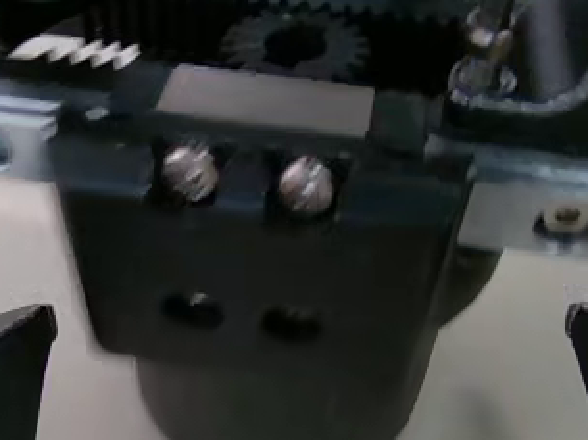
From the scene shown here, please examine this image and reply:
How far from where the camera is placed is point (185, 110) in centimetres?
6.8

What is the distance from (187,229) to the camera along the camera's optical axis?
0.067m

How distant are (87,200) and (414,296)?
3.1 centimetres

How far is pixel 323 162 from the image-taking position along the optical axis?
64mm

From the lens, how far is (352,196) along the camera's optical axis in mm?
63

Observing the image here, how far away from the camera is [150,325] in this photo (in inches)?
2.95

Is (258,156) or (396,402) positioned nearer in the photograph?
(258,156)

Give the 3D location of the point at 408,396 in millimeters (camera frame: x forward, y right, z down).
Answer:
(104, 16, 25)

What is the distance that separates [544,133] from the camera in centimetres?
7.0

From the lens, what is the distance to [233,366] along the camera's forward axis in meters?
0.079

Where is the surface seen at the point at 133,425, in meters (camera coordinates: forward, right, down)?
(0.114, -0.025, 0.032)

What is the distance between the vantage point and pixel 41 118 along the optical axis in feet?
0.241

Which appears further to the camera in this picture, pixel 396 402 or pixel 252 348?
pixel 396 402

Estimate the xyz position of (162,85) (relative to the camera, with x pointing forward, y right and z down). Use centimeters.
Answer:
(7.1, -1.2, -1.2)

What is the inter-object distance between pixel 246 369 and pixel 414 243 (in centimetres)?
2.5

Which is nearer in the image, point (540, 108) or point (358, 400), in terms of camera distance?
point (540, 108)

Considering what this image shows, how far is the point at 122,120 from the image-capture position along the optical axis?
0.220 ft

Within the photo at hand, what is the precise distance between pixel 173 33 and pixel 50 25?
1.7cm
